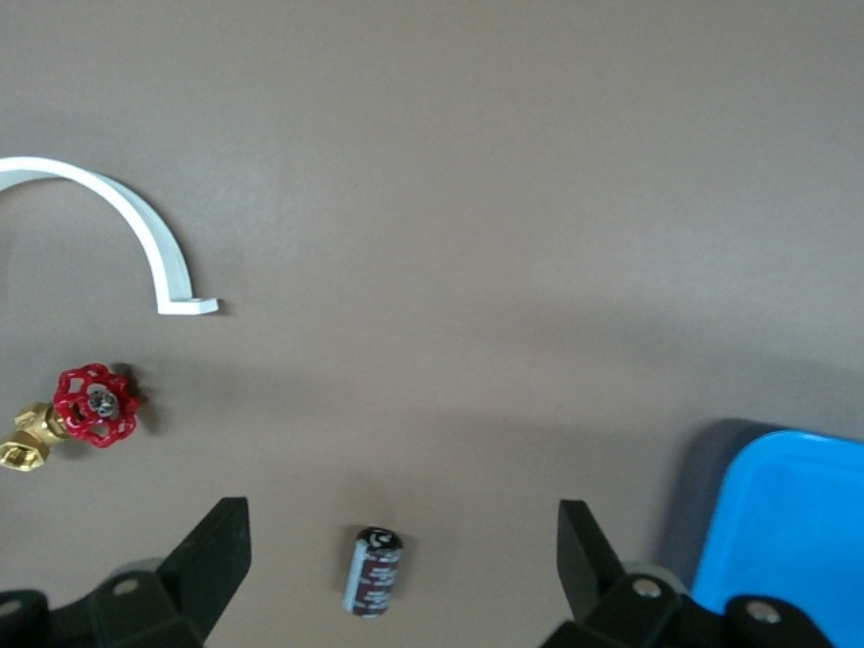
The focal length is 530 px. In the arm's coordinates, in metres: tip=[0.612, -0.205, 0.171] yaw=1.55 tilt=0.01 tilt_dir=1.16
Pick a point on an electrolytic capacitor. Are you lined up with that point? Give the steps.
Electrolytic capacitor: at (374, 571)
Spot straight below the gripper: (417, 400)
Error right in the picture ~ -0.028 m
Error up in the picture ~ -0.101 m
Picture right, in the arm's axes = (cos(yaw), sin(yaw)) = (cos(1.55), sin(1.55)) = (0.021, 1.000)
Picture up, in the arm's axes = (-sin(yaw), cos(yaw)) = (-1.000, 0.021)
Move = error right * picture right + error up * picture up = -0.028 * (0.021, 1.000) + (-0.101) * (-1.000, 0.021) = (0.100, -0.030) m
Target = tip + move = (0.612, -0.205) + (0.100, -0.030) = (0.712, -0.235) m
Length of the move = sqrt(0.100**2 + (-0.030)**2) = 0.104 m
Lined up (within 0.02 m)? 0.104 >= 0.02, so no
